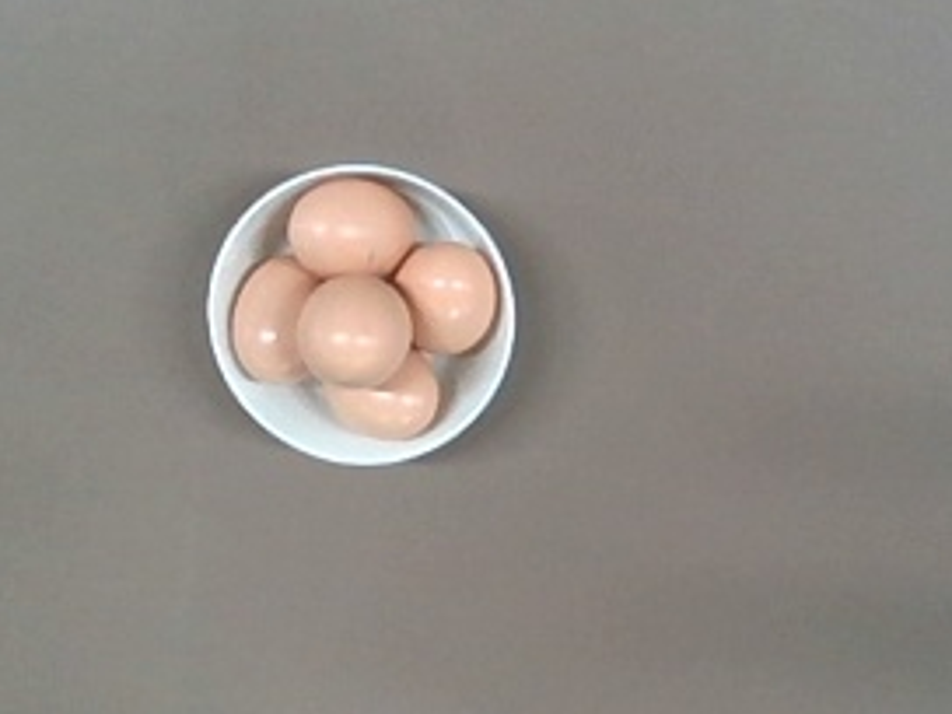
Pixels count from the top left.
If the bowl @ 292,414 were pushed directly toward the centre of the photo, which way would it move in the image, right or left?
Right
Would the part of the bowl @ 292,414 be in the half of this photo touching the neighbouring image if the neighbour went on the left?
Yes
